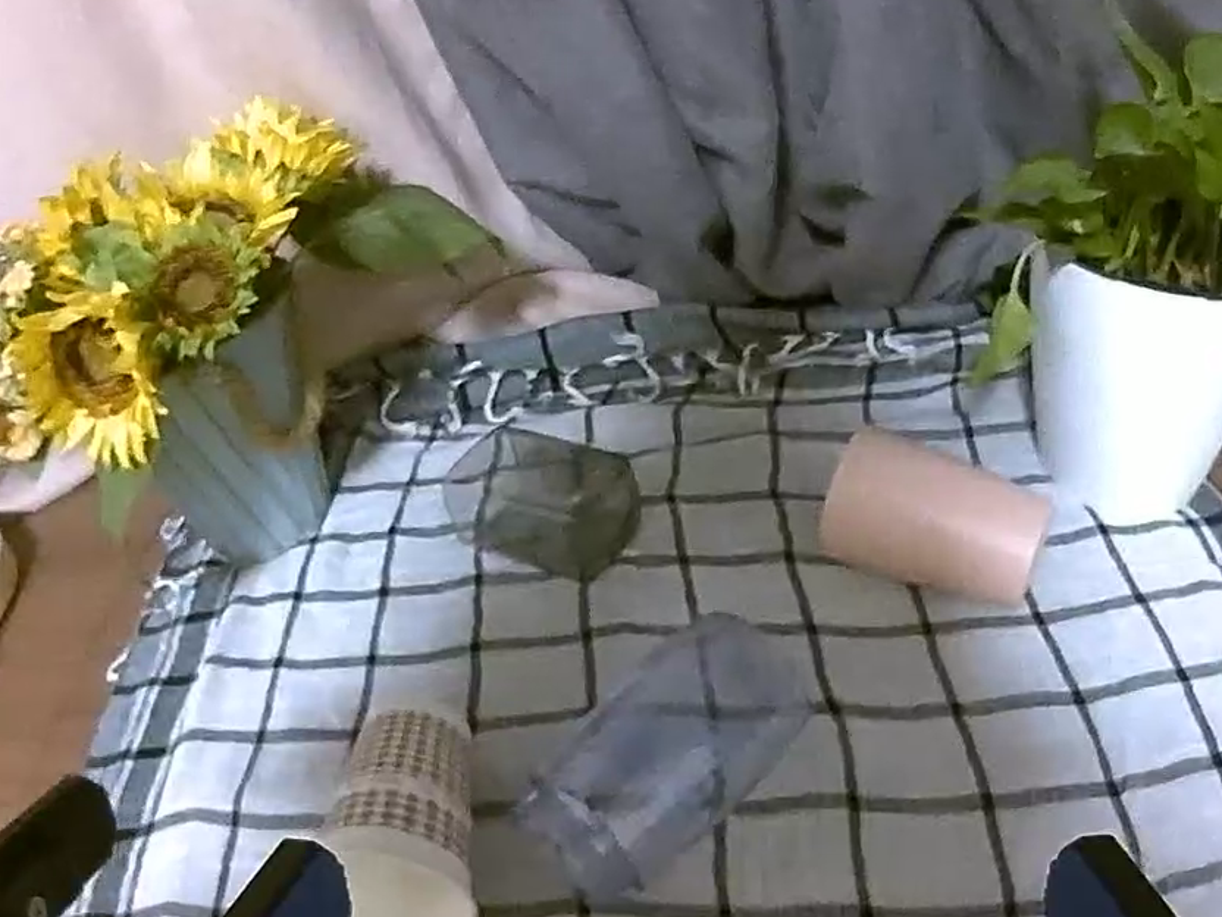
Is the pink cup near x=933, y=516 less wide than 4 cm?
no
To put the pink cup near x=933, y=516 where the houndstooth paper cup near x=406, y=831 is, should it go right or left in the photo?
left
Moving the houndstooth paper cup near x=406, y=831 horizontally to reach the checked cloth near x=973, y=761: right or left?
right
